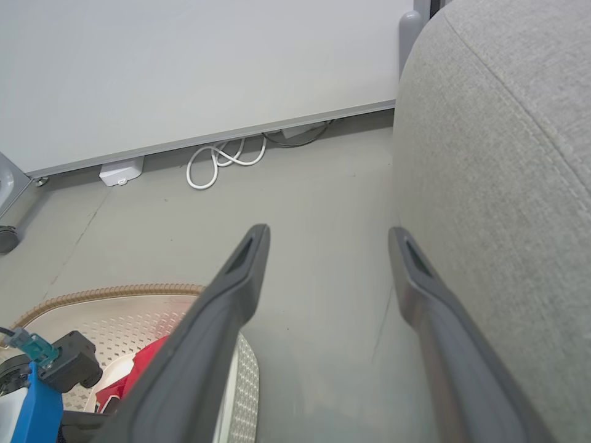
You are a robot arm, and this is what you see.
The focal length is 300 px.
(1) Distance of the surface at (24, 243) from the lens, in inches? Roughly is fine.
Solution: 29 inches
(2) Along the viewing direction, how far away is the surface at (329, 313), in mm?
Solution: 444 millimetres
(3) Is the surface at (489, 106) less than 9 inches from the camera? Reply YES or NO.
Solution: YES
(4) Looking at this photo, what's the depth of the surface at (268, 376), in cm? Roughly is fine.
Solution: 41 centimetres
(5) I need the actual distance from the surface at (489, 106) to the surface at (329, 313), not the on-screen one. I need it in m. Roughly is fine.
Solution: 0.36 metres
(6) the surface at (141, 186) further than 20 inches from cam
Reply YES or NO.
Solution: YES
